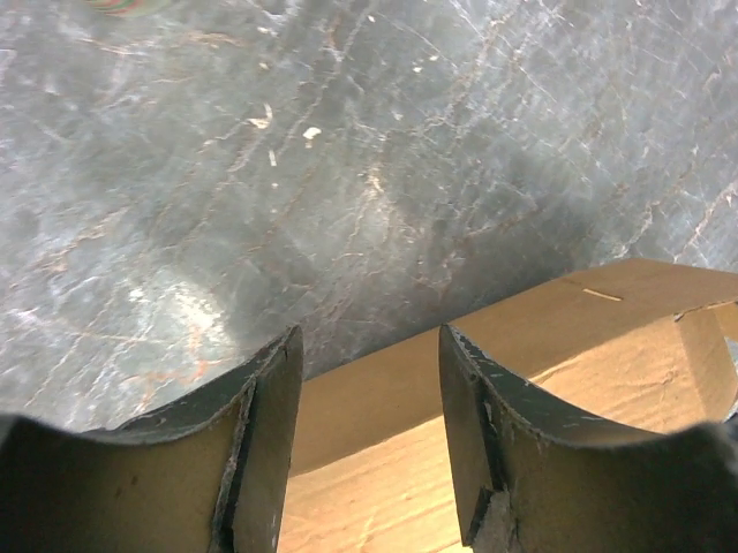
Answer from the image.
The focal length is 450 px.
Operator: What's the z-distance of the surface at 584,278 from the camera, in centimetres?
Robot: About 24.7cm.
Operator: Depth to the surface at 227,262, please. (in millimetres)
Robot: About 229mm.
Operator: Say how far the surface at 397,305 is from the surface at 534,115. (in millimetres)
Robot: About 132mm.
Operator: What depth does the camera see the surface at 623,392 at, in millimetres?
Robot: About 175mm.
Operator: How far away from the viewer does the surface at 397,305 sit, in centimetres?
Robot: About 25.6cm.
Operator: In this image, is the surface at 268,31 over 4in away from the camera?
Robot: Yes.
